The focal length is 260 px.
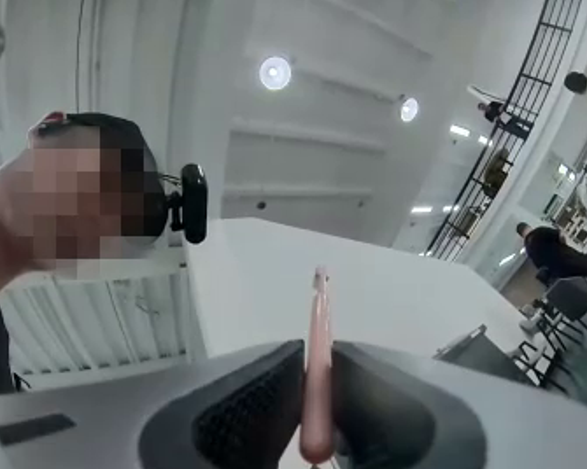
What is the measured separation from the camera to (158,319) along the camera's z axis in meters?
2.373

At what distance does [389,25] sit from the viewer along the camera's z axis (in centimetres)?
414.2

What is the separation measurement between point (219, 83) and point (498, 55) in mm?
6239

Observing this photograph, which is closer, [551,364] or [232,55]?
[232,55]

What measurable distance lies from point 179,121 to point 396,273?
8.799 feet

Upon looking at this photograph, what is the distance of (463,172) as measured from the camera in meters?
6.168

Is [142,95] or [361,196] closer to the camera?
[142,95]

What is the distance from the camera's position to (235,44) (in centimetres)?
110.1

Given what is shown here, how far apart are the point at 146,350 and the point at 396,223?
21.005 ft

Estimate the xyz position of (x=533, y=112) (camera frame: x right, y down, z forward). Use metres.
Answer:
(4.617, -2.338, 3.593)

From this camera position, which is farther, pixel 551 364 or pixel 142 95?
pixel 551 364

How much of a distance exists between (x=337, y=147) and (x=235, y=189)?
8.154 feet

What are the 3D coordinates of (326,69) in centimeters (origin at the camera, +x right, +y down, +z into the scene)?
(58.3, -317.6, 448.9)

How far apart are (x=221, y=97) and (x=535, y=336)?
4062mm

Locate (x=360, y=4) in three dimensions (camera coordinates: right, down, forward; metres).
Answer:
(1.119, -4.218, 3.732)

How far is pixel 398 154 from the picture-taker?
246.92 inches

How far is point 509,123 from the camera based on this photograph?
4.048 metres

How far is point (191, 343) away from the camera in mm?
2471

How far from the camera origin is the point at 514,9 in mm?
3166

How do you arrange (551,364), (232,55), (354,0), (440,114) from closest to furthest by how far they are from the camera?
(232,55)
(551,364)
(354,0)
(440,114)

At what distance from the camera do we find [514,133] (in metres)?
4.008

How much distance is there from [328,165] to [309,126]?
1.134 m

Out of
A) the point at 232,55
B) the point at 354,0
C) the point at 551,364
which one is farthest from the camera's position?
the point at 354,0
